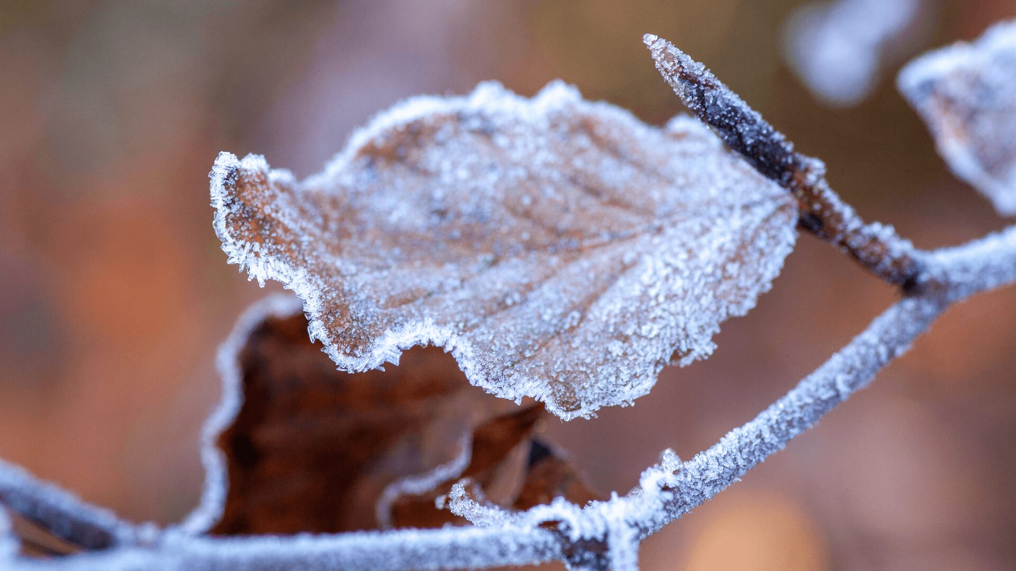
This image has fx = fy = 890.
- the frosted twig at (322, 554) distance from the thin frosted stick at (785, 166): 5.8 cm
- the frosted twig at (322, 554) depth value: 8.0 cm
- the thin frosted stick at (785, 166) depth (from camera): 8.8 cm
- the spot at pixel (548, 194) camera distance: 10.2 cm
